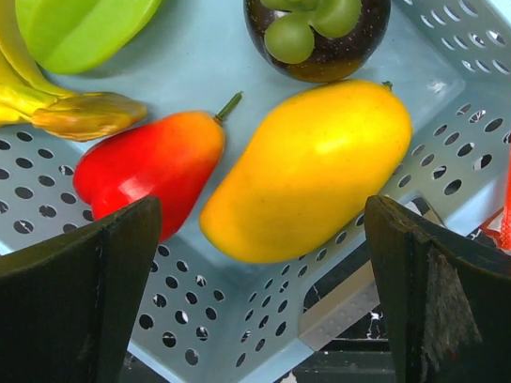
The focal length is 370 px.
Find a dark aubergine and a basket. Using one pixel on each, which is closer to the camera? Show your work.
Dark aubergine: pixel (317, 0), depth ≈ 13.5 cm
Basket: pixel (221, 319), depth ≈ 22.1 cm
Compare the depths: 13.5 < 22.1
Closer: dark aubergine
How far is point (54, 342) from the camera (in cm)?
7.5
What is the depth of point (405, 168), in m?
0.188
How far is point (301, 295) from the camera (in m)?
0.187
